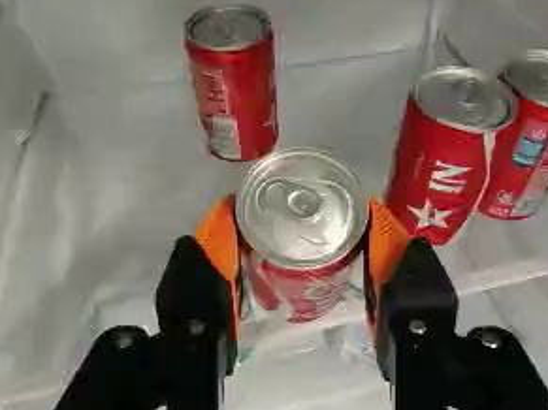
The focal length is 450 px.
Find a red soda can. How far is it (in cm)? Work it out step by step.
Location: (456, 111)
Edge pixels: (400, 134), (489, 170)
Size in the image = √((489 - 400)² + (170 - 134)²) = 96 px
True size ≈ 5.0 cm
Distance = focal length · true size / size in the image = 450 · 5.0 / 96 = 23.4 cm
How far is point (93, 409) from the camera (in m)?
0.106
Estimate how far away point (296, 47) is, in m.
0.445
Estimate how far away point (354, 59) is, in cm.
46.6
